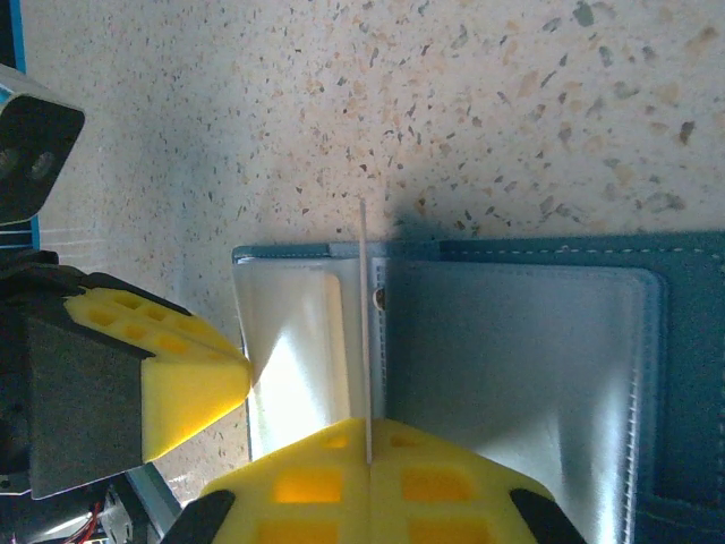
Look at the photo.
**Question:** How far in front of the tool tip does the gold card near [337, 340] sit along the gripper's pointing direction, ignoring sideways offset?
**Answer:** 4.0 cm

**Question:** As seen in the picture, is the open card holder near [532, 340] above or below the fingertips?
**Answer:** above

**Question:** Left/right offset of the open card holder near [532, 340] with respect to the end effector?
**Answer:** 3.4 cm right

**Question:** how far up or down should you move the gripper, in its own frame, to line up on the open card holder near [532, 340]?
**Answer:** 2.0 cm up

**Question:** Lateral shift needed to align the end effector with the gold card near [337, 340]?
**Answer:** 0.9 cm left

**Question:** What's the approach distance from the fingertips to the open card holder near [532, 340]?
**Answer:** 0.8 cm

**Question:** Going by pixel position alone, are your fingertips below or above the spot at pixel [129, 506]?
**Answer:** above

